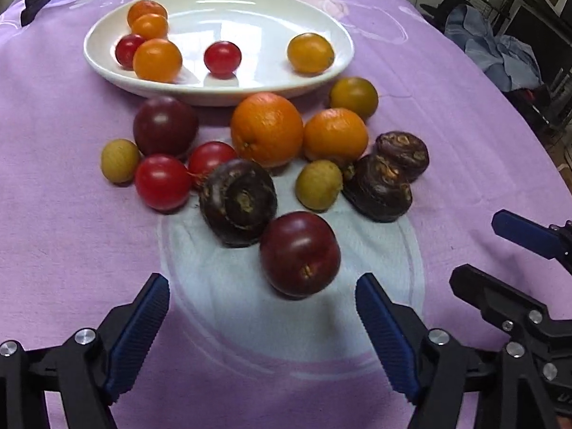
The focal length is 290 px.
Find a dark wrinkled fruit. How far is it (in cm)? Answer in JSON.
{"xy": [237, 195], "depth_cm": 13.7}
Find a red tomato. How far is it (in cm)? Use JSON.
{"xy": [164, 180], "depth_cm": 14.3}
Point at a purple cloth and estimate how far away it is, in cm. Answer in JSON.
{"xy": [10, 238], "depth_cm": 12.8}
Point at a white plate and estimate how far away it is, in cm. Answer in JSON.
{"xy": [261, 21], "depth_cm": 29.3}
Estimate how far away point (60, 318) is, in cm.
11.3
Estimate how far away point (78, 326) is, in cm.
11.4
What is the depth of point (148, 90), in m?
0.17
